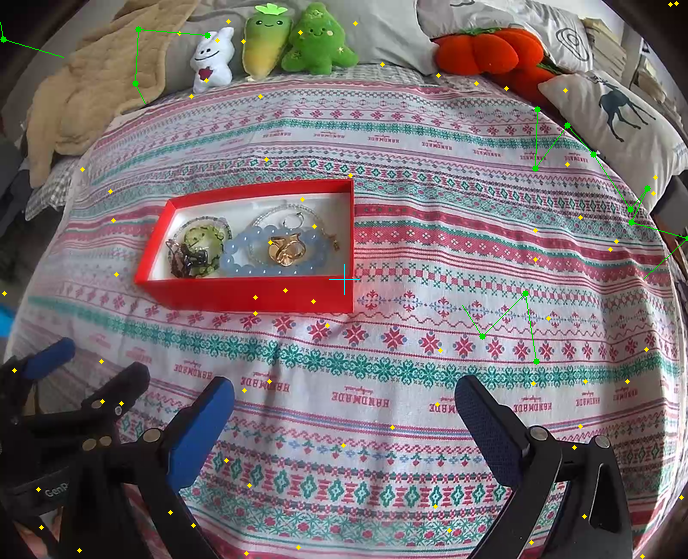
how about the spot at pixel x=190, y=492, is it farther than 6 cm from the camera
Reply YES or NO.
YES
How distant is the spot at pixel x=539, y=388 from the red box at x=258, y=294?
23.5 cm
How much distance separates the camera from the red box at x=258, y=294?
18.1 cm
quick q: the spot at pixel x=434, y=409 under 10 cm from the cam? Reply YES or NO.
NO
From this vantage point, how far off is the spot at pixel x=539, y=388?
16.8 cm
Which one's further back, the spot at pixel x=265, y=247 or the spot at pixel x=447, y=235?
the spot at pixel x=447, y=235
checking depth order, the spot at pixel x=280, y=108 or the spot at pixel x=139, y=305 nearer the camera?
the spot at pixel x=139, y=305
